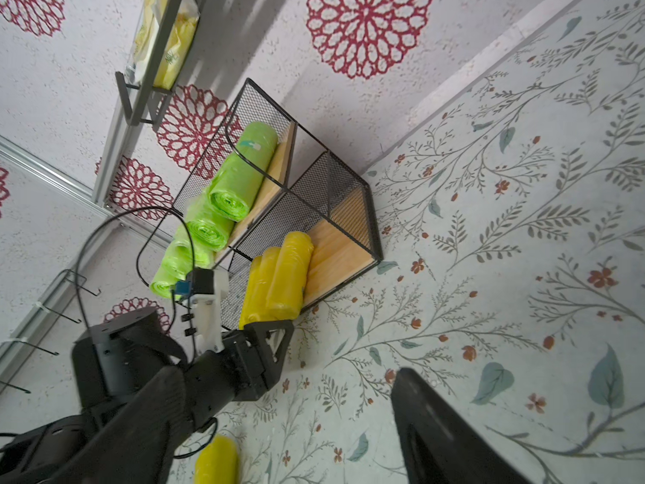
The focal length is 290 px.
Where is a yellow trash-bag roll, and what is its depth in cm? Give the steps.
Position in the image: (286, 294)
Edges: (274, 273), (306, 279)
Size in the image = √((306 - 274)² + (279 - 273)²) = 33 px
Real size ≈ 5.1 cm
Depth = focal length × real size / size in the image = 290 × 5.1 / 33 = 44.8 cm
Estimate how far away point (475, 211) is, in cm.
29.2
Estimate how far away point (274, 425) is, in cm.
37.6
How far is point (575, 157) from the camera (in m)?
0.24
